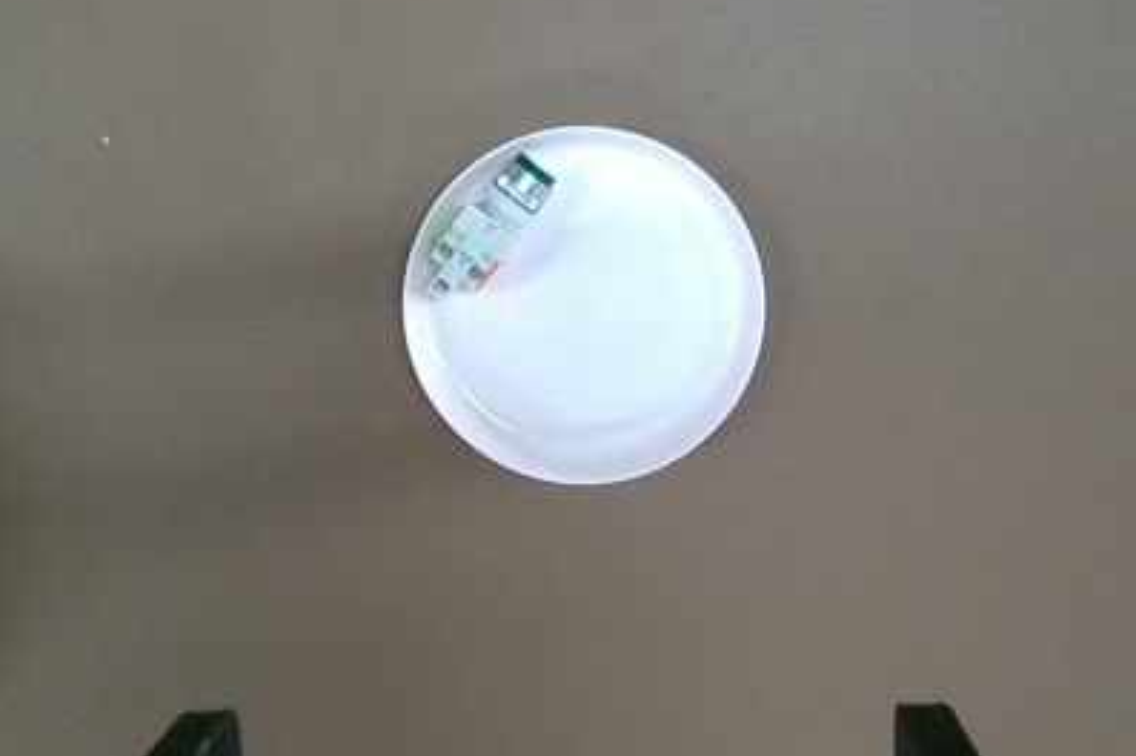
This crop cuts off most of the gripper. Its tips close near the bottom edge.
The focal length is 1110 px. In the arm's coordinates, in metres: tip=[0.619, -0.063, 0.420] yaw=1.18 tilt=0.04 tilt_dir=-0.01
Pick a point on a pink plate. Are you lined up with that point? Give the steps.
Pink plate: pixel (636, 353)
Where the gripper would land: (601, 316)
Offset right in the image ≈ 0.019 m
Offset up in the image ≈ -0.020 m
Image right, in the arm's axes = (cos(yaw), sin(yaw)) = (cos(1.18), sin(1.18)) = (0.381, 0.925)
Image up, in the arm's axes = (-sin(yaw), cos(yaw)) = (-0.925, 0.381)
Move = offset right × image right + offset up × image up = 0.019 × (0.381, 0.925) + (-0.020) × (-0.925, 0.381) = (0.026, 0.010) m
Goal = tip + move = (0.619, -0.063) + (0.026, 0.010) = (0.645, -0.053) m
Length of the move = √(0.026² + 0.010²) = 0.028 m
Lined up (within 0.02 m)? 0.028 ≥ 0.02, so no
